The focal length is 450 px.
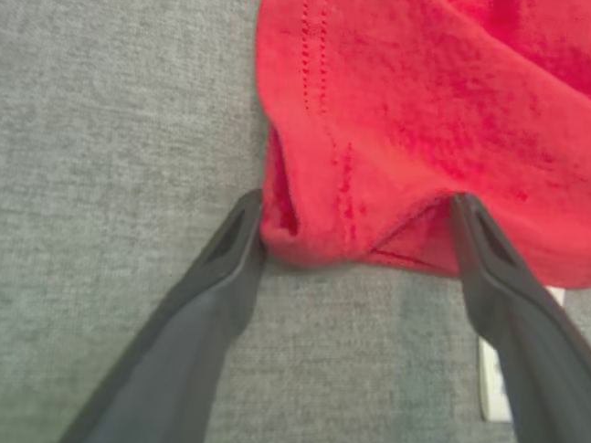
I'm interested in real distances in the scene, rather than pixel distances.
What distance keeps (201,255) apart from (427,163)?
0.063 metres

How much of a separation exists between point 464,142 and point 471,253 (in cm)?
4.3

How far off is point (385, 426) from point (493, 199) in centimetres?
6.4

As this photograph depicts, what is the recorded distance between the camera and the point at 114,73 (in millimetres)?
101

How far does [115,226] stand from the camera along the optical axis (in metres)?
0.091

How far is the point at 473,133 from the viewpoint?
11.5cm

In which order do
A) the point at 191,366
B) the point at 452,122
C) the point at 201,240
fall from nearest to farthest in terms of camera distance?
the point at 191,366 < the point at 201,240 < the point at 452,122

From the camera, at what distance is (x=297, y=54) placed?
115 millimetres

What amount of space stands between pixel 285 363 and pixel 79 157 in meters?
0.059

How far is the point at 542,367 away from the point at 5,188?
9.8 centimetres

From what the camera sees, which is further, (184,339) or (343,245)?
(343,245)

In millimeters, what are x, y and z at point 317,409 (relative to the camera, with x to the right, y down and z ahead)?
(5, 38, 92)

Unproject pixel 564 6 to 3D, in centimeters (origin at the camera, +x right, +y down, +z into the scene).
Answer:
(8.5, -6.8, 12.5)

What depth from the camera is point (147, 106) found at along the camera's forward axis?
100 millimetres

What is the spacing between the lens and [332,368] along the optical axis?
0.095m

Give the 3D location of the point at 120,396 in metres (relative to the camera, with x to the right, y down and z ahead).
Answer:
(-0.024, 0.024, 0.066)

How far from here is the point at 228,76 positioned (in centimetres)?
10.9

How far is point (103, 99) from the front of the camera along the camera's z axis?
9.8cm

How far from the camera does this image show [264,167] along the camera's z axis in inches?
4.07

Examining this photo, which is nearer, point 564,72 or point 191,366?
point 191,366

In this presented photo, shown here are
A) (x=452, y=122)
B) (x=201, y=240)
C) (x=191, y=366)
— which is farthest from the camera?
(x=452, y=122)

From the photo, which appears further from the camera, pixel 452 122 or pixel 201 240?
pixel 452 122

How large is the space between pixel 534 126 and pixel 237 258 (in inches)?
3.48
